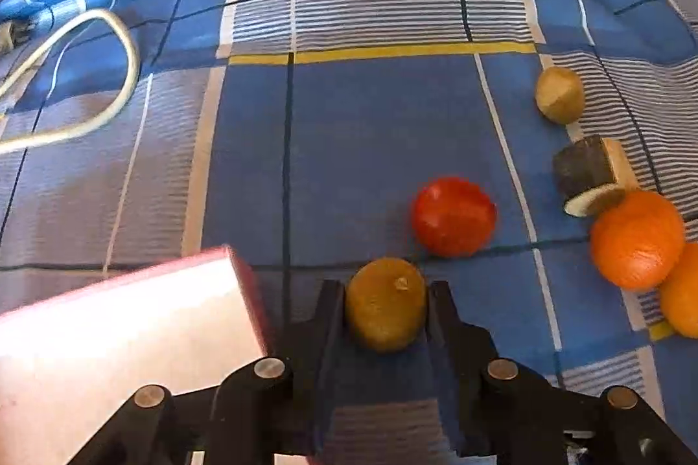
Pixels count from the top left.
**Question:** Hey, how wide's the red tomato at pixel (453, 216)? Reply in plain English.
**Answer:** A grasp on the red tomato at pixel (453, 216) requires a jaw opening of about 3.1 centimetres.

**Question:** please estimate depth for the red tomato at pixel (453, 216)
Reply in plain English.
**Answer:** The red tomato at pixel (453, 216) appears at a camera distance of 13.3 centimetres.

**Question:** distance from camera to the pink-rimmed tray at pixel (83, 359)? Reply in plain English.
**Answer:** The distance from the camera to the pink-rimmed tray at pixel (83, 359) is 11.1 centimetres.

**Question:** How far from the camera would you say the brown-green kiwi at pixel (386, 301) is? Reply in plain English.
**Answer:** Relative to the camera, the brown-green kiwi at pixel (386, 301) sits at a depth of 10.9 centimetres.

